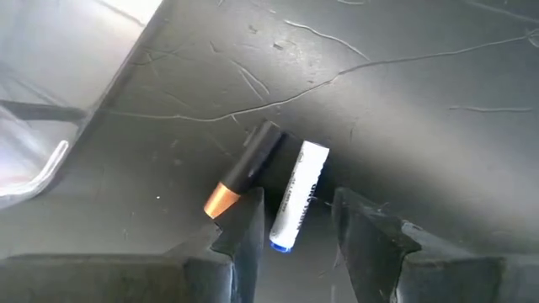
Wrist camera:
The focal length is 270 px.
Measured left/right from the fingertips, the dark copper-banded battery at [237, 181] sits 2.4 cm left.
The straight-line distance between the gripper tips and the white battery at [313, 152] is 2.1 cm.
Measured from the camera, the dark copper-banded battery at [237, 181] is 10.7 cm away.
